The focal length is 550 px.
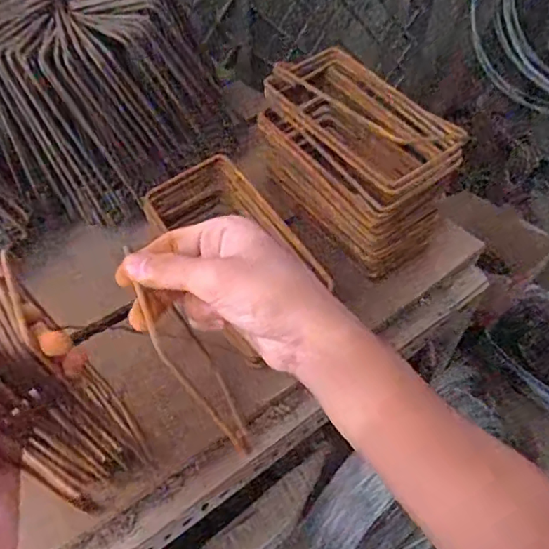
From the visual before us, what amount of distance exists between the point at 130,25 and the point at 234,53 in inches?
25.54

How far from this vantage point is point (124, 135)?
60.2 cm

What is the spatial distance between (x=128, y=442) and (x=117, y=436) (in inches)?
0.41

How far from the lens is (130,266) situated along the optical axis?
335 mm

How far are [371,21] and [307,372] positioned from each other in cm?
132.2

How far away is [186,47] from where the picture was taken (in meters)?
0.603

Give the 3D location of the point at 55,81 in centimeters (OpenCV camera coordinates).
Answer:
(-22.2, -19.6, 56.3)

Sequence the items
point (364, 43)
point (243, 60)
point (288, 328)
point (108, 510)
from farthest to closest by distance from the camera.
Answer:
1. point (364, 43)
2. point (243, 60)
3. point (108, 510)
4. point (288, 328)

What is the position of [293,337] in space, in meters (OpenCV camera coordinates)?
(0.011, 0.036, 0.315)

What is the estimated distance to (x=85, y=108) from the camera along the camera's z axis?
57.9 centimetres

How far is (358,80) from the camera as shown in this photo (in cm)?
58.0

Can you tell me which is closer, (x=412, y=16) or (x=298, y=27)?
(x=298, y=27)

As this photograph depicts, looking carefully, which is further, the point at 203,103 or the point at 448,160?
the point at 203,103

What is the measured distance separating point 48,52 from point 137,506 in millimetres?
435

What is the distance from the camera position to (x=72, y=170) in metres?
0.594

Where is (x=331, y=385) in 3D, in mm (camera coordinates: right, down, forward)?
(34, 67, 328)

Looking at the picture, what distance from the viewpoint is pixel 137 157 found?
2.011ft

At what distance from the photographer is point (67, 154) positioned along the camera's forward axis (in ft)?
1.928

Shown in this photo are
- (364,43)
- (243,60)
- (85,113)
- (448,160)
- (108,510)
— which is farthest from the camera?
(364,43)

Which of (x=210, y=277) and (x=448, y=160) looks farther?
(x=448, y=160)

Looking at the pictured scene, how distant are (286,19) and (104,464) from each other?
3.637 ft

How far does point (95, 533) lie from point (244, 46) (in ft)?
3.321

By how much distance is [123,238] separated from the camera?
2.065 feet
